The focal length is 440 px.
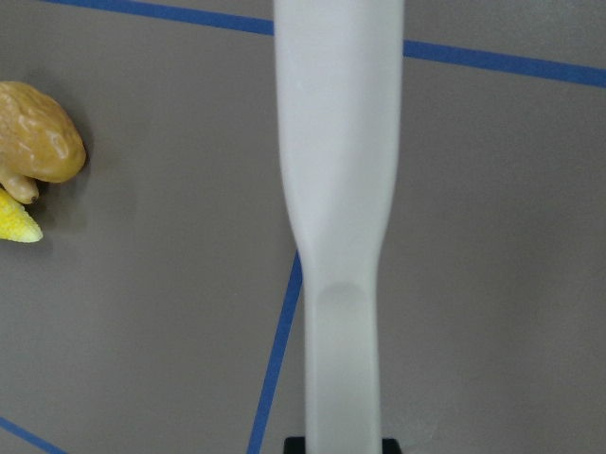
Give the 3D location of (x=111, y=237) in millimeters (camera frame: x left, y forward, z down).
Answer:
(161, 366, 10)

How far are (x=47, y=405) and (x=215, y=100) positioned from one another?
1.039 ft

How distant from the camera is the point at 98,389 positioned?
0.380 meters

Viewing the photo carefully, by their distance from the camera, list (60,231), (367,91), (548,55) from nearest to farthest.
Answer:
(367,91) → (548,55) → (60,231)

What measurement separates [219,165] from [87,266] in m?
0.153

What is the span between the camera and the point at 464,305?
28.3 centimetres

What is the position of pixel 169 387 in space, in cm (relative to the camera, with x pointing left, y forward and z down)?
(11.0, 35.7, 13.2)

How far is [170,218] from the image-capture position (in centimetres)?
34.7

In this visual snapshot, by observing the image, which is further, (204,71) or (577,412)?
(204,71)

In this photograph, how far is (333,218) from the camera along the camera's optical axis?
131 mm

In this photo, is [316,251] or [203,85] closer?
[316,251]

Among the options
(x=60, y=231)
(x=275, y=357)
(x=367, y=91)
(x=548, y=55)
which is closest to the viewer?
(x=367, y=91)

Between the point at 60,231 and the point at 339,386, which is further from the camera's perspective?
the point at 60,231

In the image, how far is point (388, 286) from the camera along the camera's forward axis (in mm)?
297

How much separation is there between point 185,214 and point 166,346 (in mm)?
110

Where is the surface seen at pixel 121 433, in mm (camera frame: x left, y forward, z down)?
(157, 375, 179)

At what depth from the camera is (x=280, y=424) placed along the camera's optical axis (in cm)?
32.8

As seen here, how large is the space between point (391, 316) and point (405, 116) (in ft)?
0.439

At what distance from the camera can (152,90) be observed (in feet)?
1.131

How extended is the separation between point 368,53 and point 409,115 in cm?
16.6

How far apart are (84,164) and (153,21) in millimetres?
131

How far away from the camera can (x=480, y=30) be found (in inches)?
10.61

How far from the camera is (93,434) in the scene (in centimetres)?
38.5
